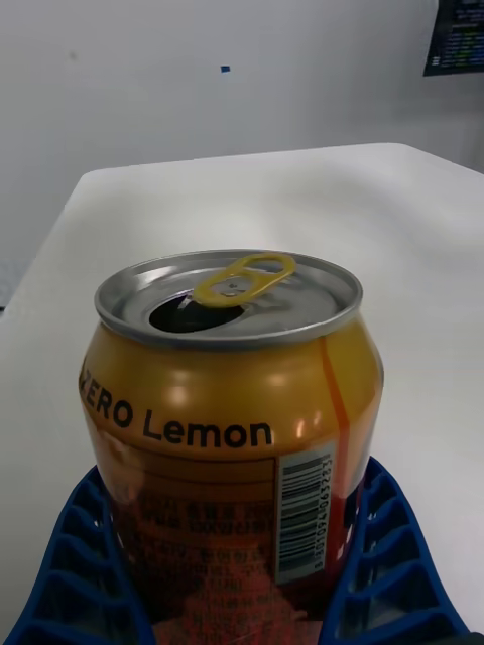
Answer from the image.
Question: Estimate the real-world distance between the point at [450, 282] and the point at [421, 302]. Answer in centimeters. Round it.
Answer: about 5 centimeters

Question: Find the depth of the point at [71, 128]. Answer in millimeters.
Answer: about 1426 millimeters

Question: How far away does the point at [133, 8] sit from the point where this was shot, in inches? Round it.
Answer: about 49 inches

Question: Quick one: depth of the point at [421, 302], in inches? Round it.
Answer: about 13 inches

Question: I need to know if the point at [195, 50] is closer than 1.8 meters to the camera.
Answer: yes

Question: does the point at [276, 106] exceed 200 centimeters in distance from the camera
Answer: no

